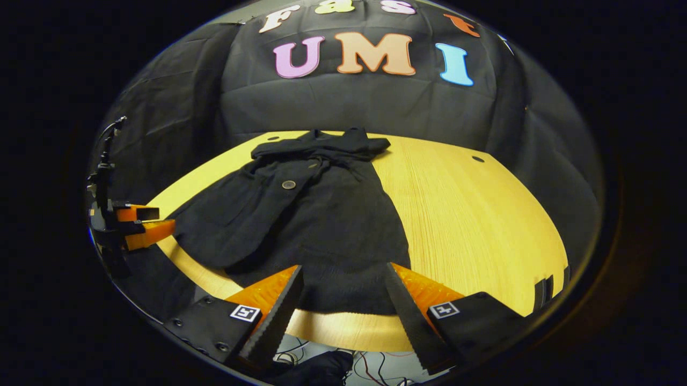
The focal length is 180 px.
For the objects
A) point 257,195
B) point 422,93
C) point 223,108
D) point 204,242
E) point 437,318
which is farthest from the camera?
point 223,108

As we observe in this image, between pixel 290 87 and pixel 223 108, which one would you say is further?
pixel 223 108

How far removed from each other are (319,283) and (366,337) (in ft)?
0.262

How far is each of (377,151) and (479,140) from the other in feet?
2.052

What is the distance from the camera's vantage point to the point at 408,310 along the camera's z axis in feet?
0.273

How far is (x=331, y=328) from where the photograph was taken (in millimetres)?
125

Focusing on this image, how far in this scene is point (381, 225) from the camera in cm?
23.0

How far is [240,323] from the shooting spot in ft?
0.181

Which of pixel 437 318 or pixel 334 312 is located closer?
pixel 437 318

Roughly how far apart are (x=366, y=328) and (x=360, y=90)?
35.07 inches

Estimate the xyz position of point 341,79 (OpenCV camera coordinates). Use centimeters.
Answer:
(0.9, -67.8, 60.5)

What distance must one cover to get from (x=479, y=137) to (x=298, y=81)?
93.8 cm

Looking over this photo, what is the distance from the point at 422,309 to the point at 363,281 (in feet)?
0.300

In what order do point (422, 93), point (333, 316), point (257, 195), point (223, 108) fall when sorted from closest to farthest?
point (333, 316), point (257, 195), point (422, 93), point (223, 108)

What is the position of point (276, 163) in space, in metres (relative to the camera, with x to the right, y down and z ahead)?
(-0.155, -0.128, 0.402)

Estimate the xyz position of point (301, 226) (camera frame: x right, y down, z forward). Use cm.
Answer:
(-5.0, 2.5, 22.9)

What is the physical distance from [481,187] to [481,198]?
0.062 meters

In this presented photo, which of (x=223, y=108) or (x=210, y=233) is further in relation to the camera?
(x=223, y=108)

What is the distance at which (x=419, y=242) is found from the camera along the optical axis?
20.9cm

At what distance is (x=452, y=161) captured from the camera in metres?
0.447

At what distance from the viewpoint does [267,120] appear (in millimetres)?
811

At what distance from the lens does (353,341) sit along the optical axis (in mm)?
113

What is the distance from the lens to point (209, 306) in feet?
0.200
